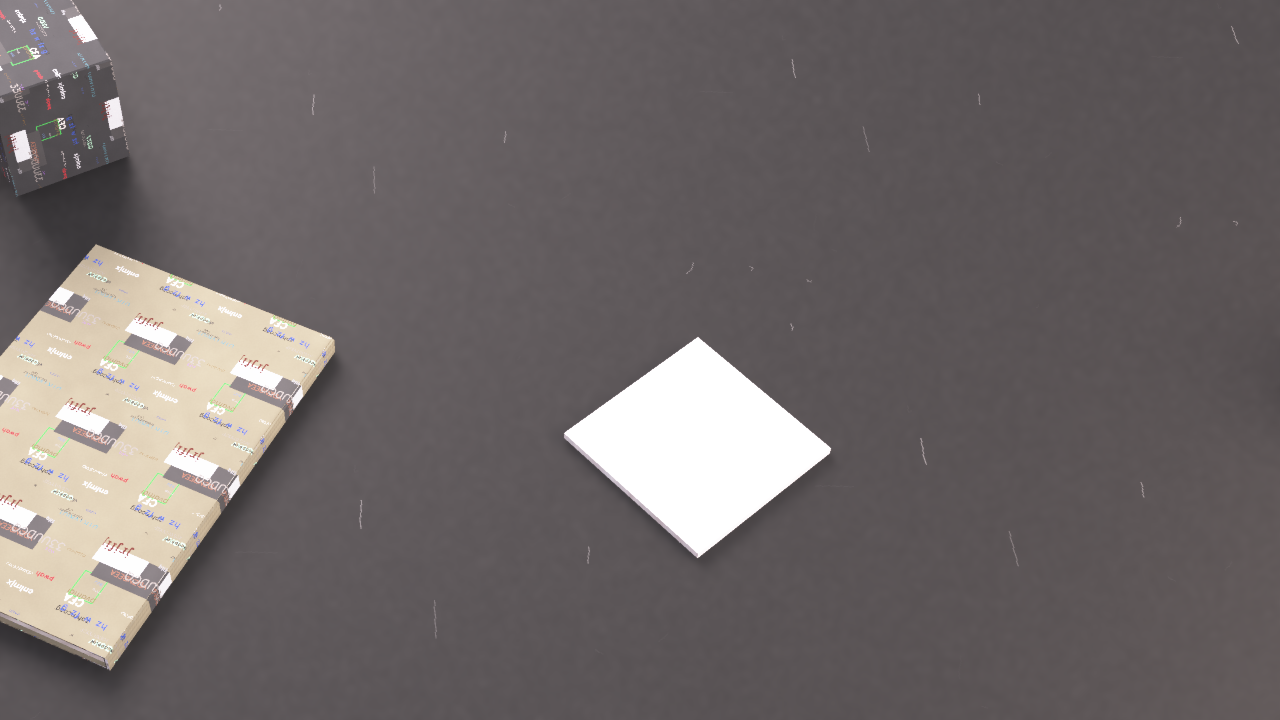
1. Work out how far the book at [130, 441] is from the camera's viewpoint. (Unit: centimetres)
Roughly 93.8 centimeters.
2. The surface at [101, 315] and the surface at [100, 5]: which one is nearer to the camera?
The surface at [101, 315].
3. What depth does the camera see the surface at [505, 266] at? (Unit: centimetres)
Roughly 104.0 centimeters.
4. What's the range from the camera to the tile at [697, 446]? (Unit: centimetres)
Roughly 96.9 centimeters.
